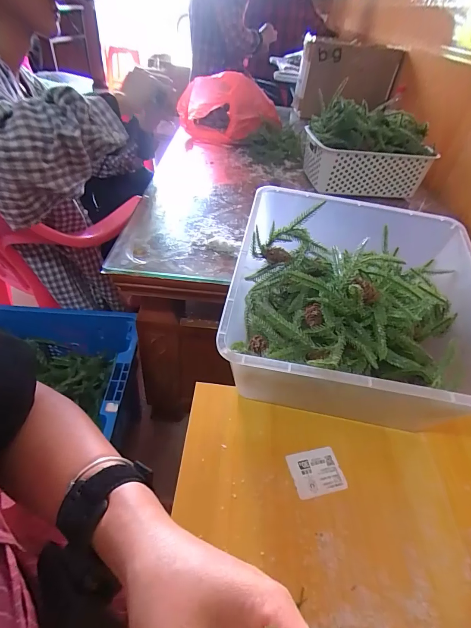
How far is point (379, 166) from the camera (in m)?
0.841
